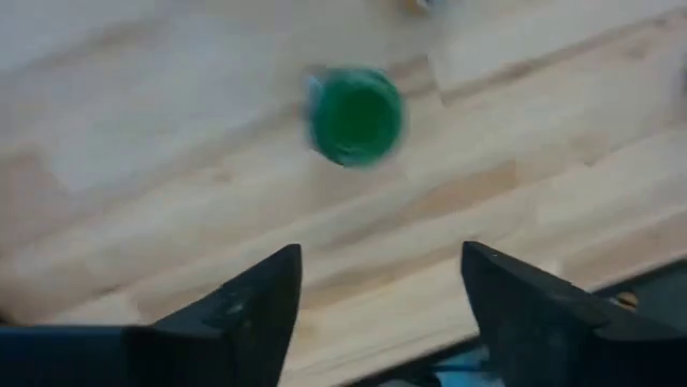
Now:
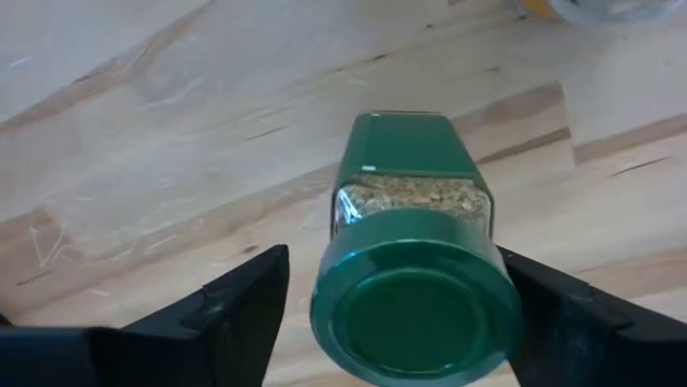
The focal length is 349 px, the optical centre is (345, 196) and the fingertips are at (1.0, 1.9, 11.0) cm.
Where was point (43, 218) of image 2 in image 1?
[30, 157]
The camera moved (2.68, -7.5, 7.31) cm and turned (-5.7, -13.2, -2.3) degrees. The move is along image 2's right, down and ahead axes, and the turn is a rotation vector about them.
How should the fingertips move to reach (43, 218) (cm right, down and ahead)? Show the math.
Same point in image 1: (30, 157)
Lens distortion: small
Without the rotation = (30, 157) rotated by (5.7, 13.2, 2.3) degrees = (151, 121)
Parallax in x = 151 − 43 = 108 px
Pixels from centre = 151 − 345 = -194 px
Depth = (focal length × move right − pixels from centre × move ahead) ÷ parallax = (349 × 2.68 − (-194) × 7.31) ÷ 108 = (935.32 − (-1418.14)) ÷ 108 = 2353.46 ÷ 108 = 21.8 cm
Right of the camera ≈ -19.1 cm
Down from the camera ≈ 1.4 cm
From the fingertips = (right, down, depth) − fingertips = (-19.1, 1.4, 21.8) − (1.0, 1.9, 11.0) = (-20.1, -0.5, 10.8) cm
Between the fingers? no
